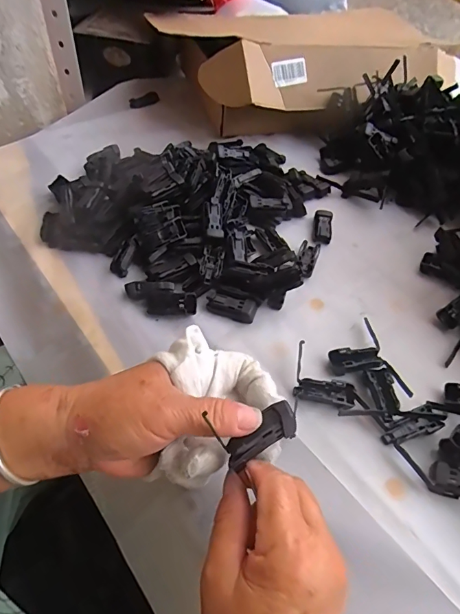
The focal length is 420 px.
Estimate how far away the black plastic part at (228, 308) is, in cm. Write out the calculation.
Opposite edges: (207, 296), (256, 312)
True size ≈ 5.0 cm
Size in pixels = sqrt((256 - 207)^2 + (312 - 296)^2) = 52 px
Distance from the camera = focal length * true size / size in pixels = 420 * 5.0 / 52 = 40.4 cm
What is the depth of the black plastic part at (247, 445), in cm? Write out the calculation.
Opposite edges: (219, 443), (291, 407)
True size ≈ 4.8 cm
Size in pixels = sqrt((291 - 219)^2 + (443 - 407)^2) = 80 px
Distance from the camera = focal length * true size / size in pixels = 420 * 4.8 / 80 = 25.2 cm
